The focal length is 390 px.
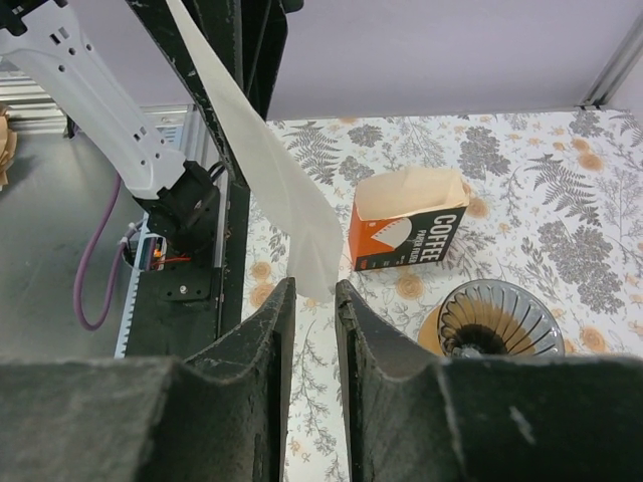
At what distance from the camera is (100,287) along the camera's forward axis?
550 millimetres

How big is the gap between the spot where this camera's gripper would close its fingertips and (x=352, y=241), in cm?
40.0

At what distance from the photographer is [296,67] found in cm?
70.3

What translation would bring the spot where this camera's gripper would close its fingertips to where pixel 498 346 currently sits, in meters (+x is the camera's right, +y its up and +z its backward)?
(0.185, -0.089, -0.249)

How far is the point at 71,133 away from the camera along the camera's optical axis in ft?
2.34

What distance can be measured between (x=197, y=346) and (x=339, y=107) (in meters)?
0.53

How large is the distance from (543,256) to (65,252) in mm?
706

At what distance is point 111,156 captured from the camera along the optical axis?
41.8 centimetres

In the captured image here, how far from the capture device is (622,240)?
585 mm

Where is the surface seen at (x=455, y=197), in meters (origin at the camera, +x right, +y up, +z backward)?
(0.167, 0.056, -0.484)

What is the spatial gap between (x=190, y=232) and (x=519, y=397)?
52.5cm

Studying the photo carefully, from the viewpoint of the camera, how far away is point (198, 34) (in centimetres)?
13.0

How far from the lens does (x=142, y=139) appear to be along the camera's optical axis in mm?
415

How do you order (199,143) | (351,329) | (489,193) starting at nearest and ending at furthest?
(351,329) < (489,193) < (199,143)

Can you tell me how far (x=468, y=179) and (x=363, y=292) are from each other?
0.28 m

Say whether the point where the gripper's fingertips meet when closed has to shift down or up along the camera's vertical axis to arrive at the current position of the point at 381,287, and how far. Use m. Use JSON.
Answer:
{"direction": "down", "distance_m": 0.046}

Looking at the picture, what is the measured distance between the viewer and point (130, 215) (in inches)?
24.29

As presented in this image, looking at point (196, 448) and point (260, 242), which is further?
point (260, 242)

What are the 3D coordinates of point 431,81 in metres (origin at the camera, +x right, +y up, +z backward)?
(0.212, 0.305, -0.743)

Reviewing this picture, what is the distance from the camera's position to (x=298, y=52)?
2.226ft

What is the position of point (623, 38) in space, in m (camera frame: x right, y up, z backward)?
(0.536, 0.360, -0.690)

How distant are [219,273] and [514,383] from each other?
21.75 inches

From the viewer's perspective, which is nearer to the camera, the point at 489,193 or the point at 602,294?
the point at 602,294

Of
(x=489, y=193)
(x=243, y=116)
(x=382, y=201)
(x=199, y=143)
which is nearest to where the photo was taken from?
(x=243, y=116)

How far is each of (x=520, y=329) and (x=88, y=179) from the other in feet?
2.21

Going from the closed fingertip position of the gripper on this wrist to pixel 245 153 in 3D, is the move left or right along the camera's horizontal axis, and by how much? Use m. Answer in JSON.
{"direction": "left", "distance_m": 0.026}

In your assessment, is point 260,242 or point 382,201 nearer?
point 382,201
